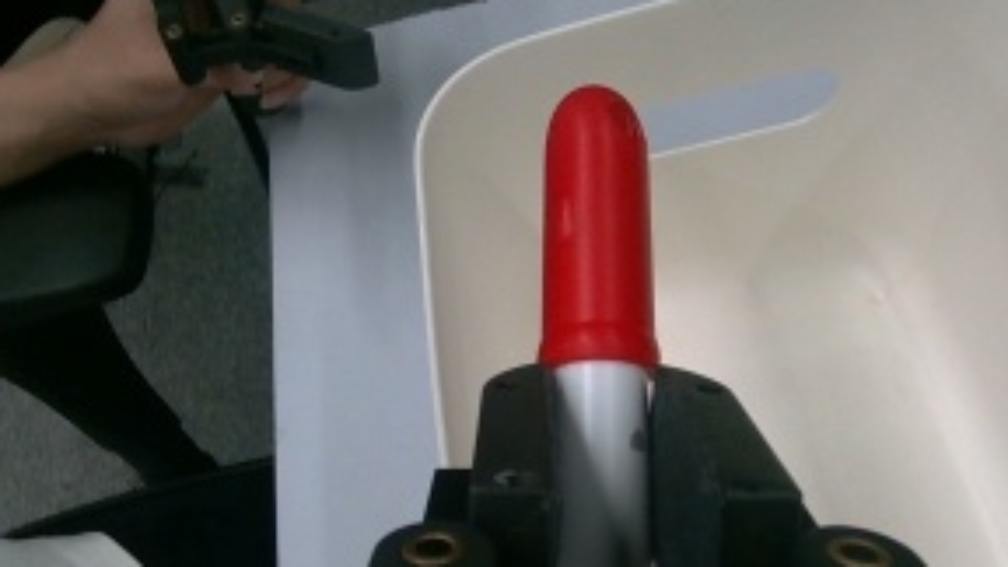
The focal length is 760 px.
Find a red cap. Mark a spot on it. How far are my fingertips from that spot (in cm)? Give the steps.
Where the fingertips would meet: at (584, 415), depth ≈ 11.2 cm
Red cap: at (596, 236), depth ≈ 12.0 cm
Ahead = object depth − fingertip depth = 12.0 − 11.2 = 0.8 cm
Right of the fingertips ≈ 0.3 cm
Down from the fingertips ≈ -2.8 cm
Straight-line distance = √(ahead² + right² + down²) = √(0.8² + 0.3² + (-2.8)²) = 2.9 cm
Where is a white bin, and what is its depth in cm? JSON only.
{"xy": [978, 372], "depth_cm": 28.0}
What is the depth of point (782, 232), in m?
0.307
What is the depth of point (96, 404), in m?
0.508
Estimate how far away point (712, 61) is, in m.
0.227
